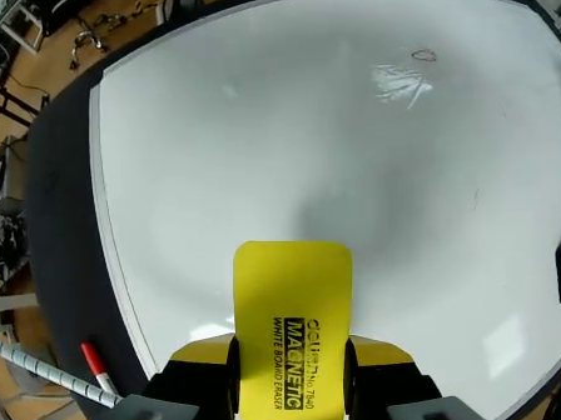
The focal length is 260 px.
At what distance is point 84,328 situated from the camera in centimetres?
20.8

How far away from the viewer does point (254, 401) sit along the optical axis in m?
0.086

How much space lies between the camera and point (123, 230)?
218 millimetres

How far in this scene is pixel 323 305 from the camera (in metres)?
0.094

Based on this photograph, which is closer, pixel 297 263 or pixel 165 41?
pixel 297 263

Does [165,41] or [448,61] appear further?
[165,41]

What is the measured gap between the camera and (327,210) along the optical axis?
0.205m

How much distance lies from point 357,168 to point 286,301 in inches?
5.79

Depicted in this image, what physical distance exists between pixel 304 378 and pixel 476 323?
0.196 meters

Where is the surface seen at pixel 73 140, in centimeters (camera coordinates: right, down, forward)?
(-25.7, -9.0, 24.5)

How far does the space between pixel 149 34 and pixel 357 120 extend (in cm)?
29.6

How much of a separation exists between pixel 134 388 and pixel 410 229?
30.7 centimetres

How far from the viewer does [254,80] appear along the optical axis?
0.231 meters

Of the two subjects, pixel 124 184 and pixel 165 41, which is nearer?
pixel 124 184

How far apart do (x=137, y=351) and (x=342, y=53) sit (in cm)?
35.7

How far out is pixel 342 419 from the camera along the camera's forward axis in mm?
83

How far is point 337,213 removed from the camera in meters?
0.204

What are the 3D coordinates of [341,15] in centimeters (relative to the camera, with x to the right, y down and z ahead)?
(6.7, -22.9, 24.2)

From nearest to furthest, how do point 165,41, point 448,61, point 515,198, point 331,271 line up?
point 331,271 < point 515,198 < point 448,61 < point 165,41

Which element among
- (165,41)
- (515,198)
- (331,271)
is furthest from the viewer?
(165,41)

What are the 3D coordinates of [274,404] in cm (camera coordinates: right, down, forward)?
(-0.3, 7.8, 8.5)

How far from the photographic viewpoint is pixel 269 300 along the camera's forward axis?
0.095 metres

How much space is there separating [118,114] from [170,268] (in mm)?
183
